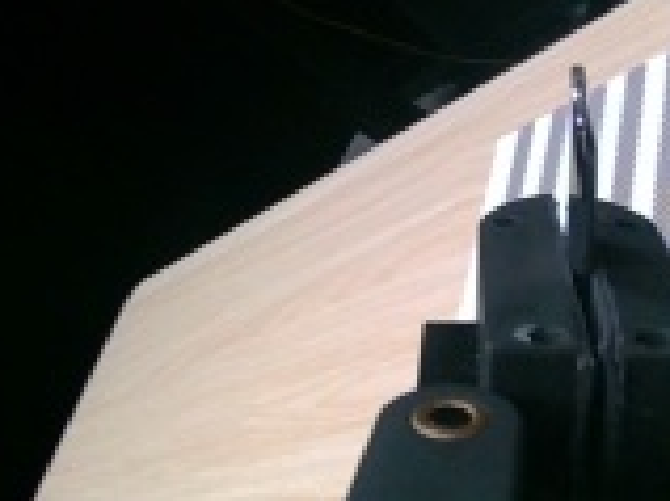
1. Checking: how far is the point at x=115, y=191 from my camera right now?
Its depth is about 156.0 cm.
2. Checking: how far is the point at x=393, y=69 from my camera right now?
Its depth is about 175.2 cm.
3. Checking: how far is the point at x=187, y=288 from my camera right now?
Its depth is about 74.0 cm.
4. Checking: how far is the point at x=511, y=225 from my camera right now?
Its depth is about 11.4 cm.
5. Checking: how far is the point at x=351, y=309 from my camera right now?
Its depth is about 49.9 cm.
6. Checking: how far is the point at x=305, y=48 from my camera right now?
Its depth is about 170.7 cm.
